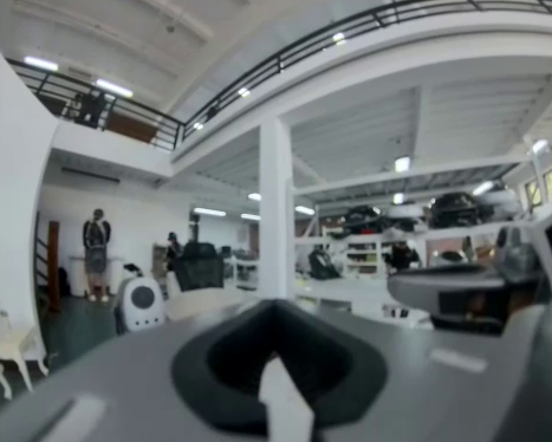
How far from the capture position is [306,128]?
2148 mm

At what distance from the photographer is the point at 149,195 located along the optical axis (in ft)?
11.698

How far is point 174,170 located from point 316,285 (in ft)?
9.704

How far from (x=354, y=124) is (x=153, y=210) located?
4.317 m

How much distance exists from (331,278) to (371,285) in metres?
0.410

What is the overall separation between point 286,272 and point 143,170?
9.631 ft

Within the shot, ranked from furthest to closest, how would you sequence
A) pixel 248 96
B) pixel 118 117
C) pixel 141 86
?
pixel 141 86, pixel 118 117, pixel 248 96

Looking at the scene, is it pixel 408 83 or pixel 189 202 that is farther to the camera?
pixel 189 202

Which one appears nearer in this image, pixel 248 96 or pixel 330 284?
pixel 330 284

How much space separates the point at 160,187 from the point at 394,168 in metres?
4.698

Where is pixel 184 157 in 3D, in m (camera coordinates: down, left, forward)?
(-1.049, 1.517, 2.656)

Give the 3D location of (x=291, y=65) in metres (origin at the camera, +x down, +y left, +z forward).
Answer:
(-1.924, -0.203, 1.758)

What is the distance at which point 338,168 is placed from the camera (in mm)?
3278

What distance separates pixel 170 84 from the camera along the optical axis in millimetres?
4180

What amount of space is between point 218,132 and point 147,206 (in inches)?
106.33

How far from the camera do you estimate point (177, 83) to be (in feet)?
12.846

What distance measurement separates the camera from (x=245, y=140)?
201.0 centimetres

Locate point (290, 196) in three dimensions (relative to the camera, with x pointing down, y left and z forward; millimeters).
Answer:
(-208, -122, 1513)

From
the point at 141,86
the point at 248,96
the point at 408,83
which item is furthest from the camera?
the point at 141,86

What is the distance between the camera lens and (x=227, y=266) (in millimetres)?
6154

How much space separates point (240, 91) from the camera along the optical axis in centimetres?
236.5

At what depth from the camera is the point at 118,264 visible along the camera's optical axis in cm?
285.5

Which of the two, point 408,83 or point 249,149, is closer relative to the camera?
point 408,83
